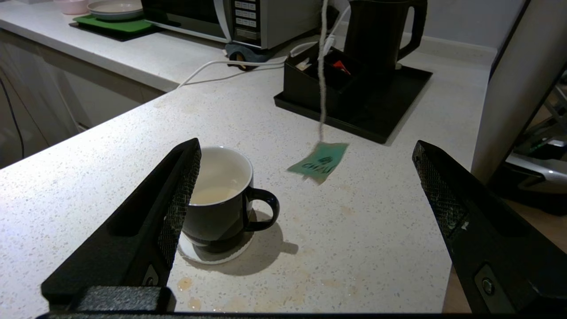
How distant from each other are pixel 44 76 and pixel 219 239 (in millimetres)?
1317

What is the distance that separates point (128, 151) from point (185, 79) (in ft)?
0.978

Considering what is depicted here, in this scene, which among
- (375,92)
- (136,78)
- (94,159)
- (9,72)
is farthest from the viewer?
(9,72)

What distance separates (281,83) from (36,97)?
134.1cm

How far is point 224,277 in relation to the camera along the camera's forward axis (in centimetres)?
31.0

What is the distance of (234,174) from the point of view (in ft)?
0.997

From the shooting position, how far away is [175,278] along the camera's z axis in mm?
305

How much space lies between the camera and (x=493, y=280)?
0.072m

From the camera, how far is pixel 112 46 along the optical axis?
2.770 ft

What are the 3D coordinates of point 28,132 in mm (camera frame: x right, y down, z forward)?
(-1217, -148, 1319)

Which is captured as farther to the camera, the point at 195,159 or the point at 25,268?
the point at 25,268

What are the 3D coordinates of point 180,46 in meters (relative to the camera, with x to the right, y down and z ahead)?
(-0.322, -0.357, 0.860)

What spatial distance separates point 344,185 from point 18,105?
1.590 meters

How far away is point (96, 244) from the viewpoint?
0.220ft

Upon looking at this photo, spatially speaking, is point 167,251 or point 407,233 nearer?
point 167,251

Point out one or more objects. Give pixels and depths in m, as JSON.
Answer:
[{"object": "black tray", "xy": [398, 102], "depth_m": 0.587}, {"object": "teal tag", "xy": [319, 161], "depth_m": 0.466}, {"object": "cup", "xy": [219, 194], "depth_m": 0.289}, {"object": "kettle", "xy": [381, 36], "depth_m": 0.612}, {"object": "white coaster", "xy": [216, 252], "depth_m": 0.325}]

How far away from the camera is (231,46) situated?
746 mm

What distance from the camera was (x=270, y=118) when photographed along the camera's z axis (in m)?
0.560
